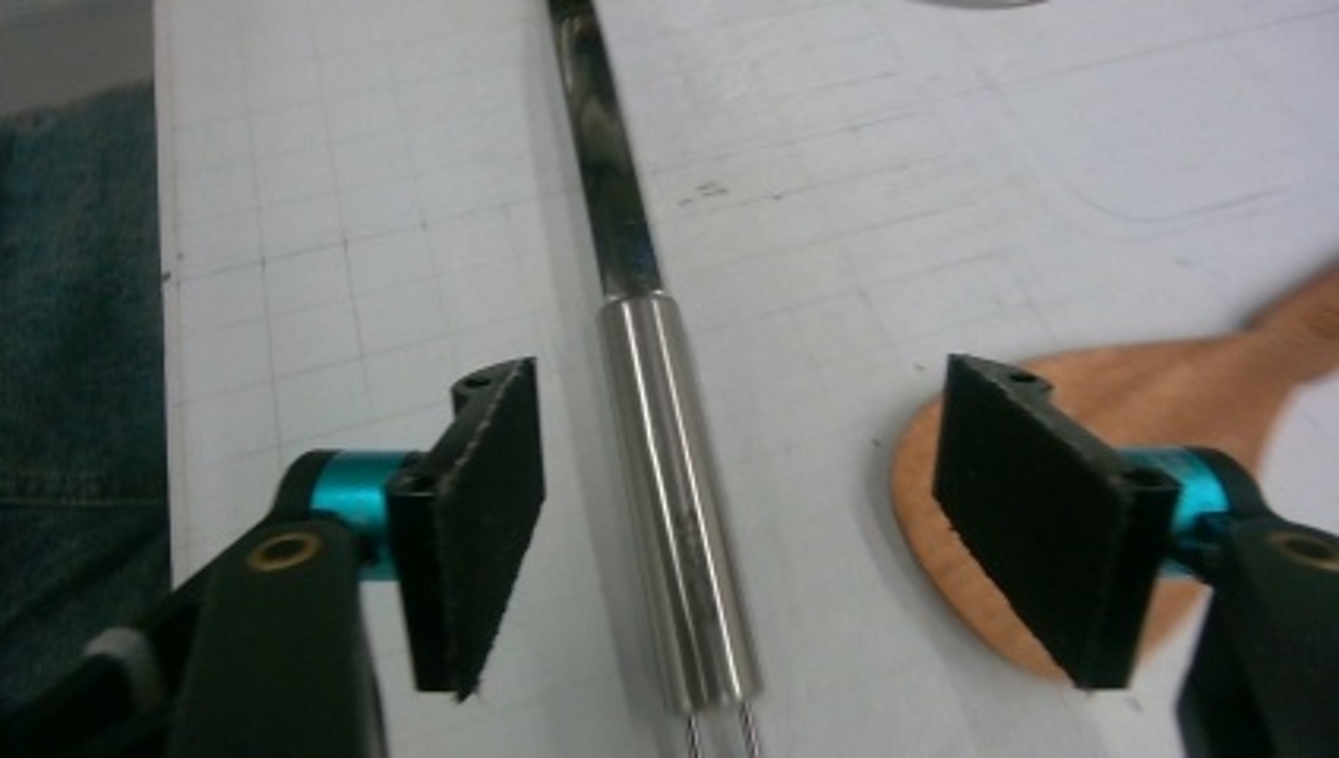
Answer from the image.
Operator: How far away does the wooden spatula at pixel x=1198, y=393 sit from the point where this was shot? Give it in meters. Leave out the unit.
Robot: 0.187
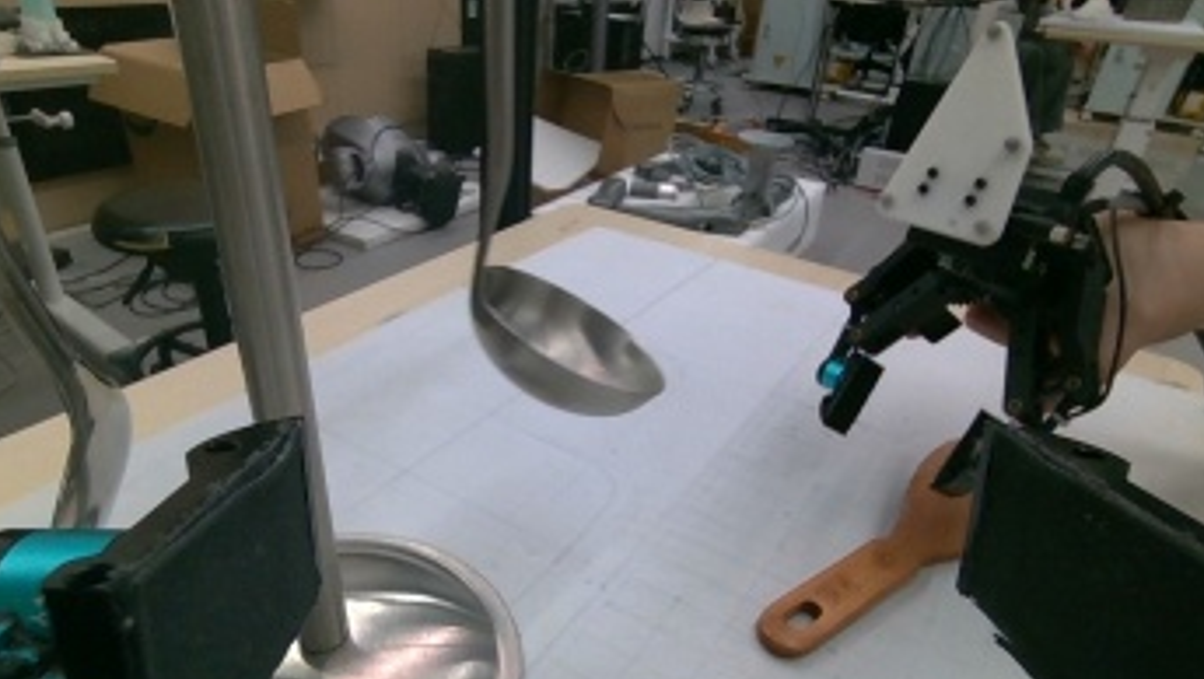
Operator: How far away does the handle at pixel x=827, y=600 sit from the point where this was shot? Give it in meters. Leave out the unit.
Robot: 0.323
